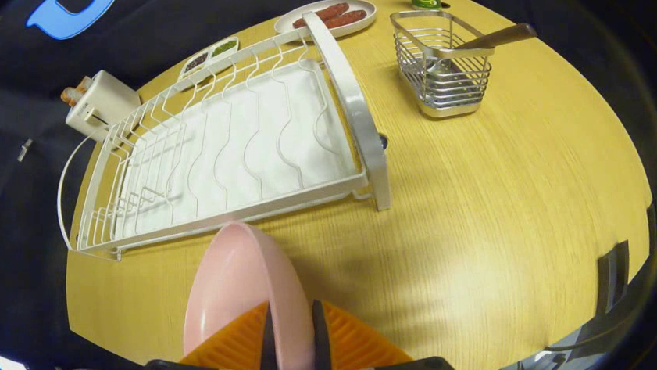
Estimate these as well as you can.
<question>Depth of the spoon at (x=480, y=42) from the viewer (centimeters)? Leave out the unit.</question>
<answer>15.4</answer>
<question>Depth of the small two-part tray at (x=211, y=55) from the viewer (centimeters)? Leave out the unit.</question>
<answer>46.1</answer>
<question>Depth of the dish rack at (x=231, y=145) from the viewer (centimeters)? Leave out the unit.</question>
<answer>29.7</answer>
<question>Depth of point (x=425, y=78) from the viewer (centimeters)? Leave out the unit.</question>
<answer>20.8</answer>
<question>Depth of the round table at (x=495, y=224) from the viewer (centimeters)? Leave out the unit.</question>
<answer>18.2</answer>
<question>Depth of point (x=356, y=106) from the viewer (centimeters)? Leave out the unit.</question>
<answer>12.2</answer>
